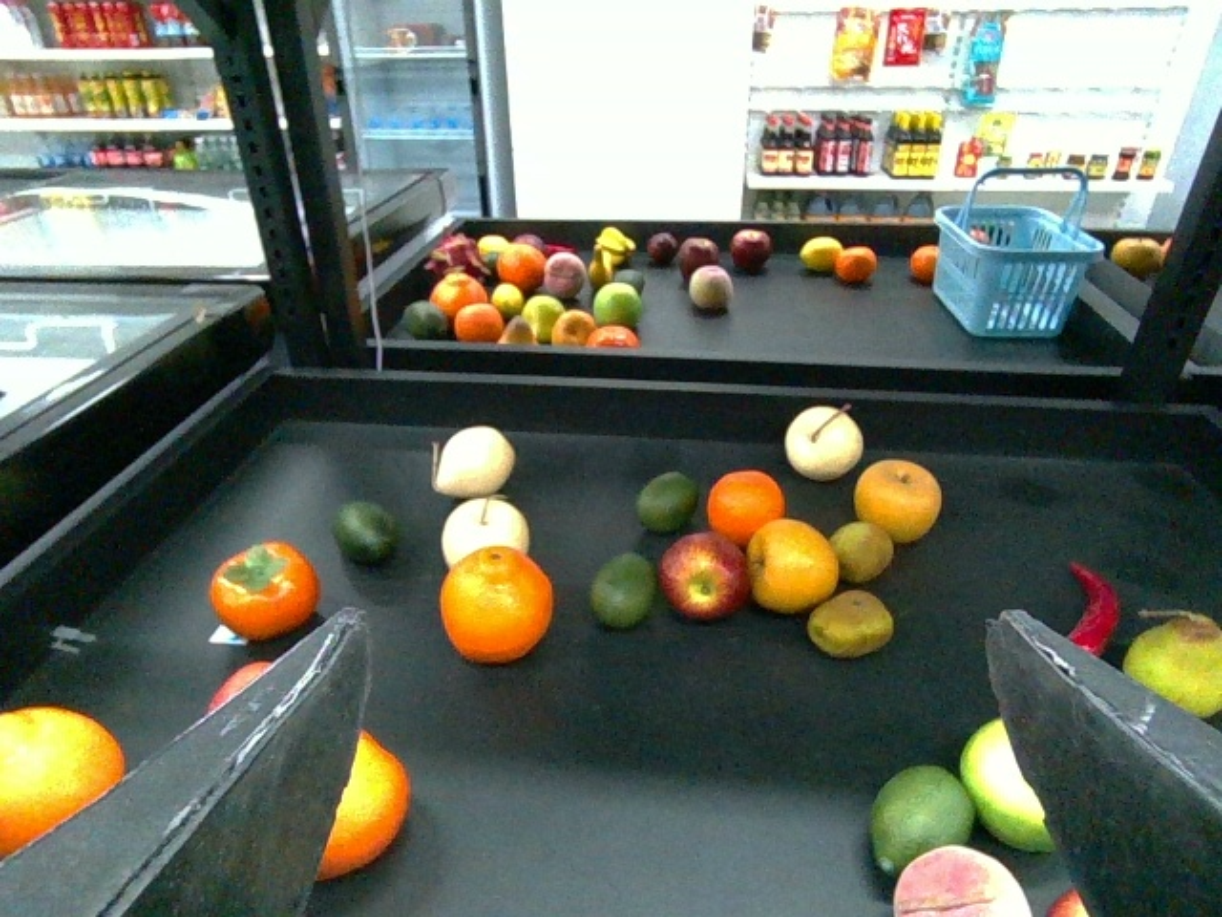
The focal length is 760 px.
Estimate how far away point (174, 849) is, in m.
0.06
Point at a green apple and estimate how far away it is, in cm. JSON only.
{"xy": [541, 310], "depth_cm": 126.0}
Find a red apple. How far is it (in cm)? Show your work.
Location: (701, 568)
Edge pixels: (659, 575), (747, 575)
Span in pixels = 747 - 659 = 88 px
Physical span ~ 7.8 cm
Depth = focal length * physical span / span in pixels = 760 * 7.8 / 88 = 67.4 cm
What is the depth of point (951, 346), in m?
1.26
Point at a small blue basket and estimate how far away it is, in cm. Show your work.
Location: (1012, 262)
Edge pixels: (940, 253), (1102, 253)
Span in pixels = 1102 - 940 = 162 px
Physical span ~ 25.9 cm
Depth = focal length * physical span / span in pixels = 760 * 25.9 / 162 = 121.5 cm
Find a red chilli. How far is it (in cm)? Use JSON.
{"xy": [1093, 631], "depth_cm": 64.2}
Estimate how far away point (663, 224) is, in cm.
176.7
